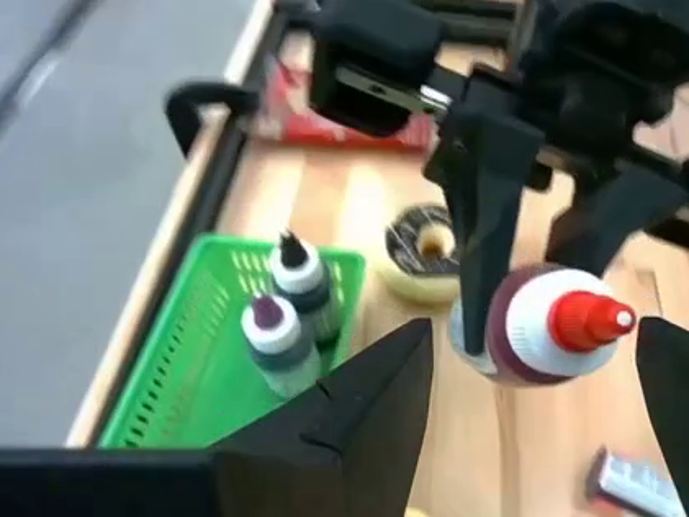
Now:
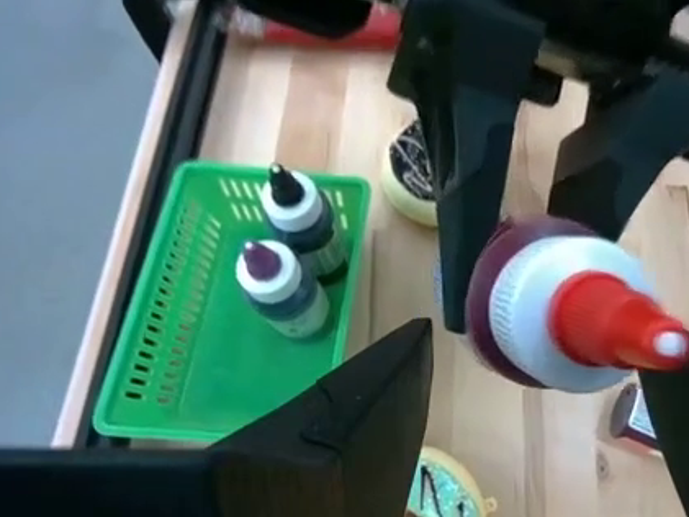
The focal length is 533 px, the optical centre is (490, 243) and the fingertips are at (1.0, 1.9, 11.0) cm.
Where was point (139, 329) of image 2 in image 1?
[146, 381]
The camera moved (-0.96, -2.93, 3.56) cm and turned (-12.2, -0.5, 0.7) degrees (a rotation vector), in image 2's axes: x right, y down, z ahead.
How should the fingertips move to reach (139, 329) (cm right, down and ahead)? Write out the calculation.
In image 1: (146, 381)
Lens distortion: small
With the camera's turn undone = (146, 381) rotated by (12.2, 0.5, -0.7) degrees = (164, 268)
Parallax in y = 268 - 329 = -61 px
Pixels from centre = 268 - 243 = 25 px
Depth = (focal length * move down - pixels from centre * move ahead) / parallax = (533 * (-2.93) - 25 * 3.56) / (-61) = (-1561.69 - 89) / (-61) = -1650.69 / (-61) = 27.1 cm
Right of the camera ~ -18.1 cm
Down from the camera ~ 4.4 cm
From the fingertips = (right, down, depth) - fingertips = (-18.1, 4.4, 27.1) - (1.0, 1.9, 11.0) = (-19.1, 2.5, 16.1) cm
Between the fingers? no
